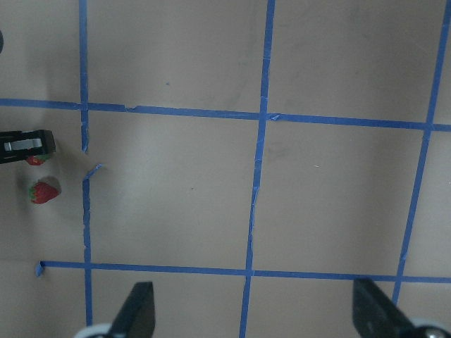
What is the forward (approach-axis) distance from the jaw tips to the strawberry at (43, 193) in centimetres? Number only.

27.7

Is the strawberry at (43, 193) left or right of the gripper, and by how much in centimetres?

26.1 to the left

